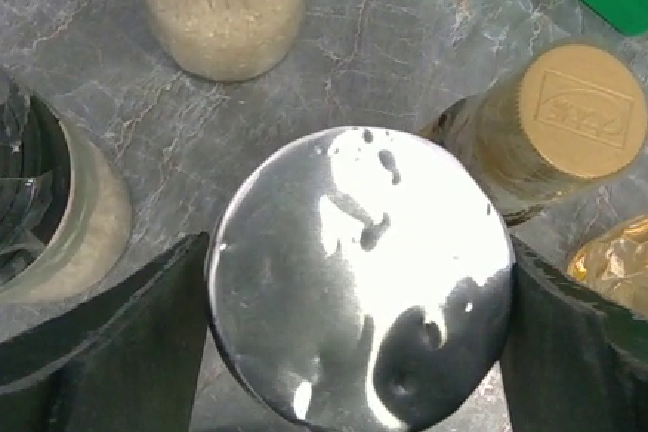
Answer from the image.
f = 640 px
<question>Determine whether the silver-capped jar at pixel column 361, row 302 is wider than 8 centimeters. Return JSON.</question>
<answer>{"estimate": false}</answer>
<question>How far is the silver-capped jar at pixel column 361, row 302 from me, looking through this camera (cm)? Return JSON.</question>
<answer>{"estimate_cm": 11.3}</answer>
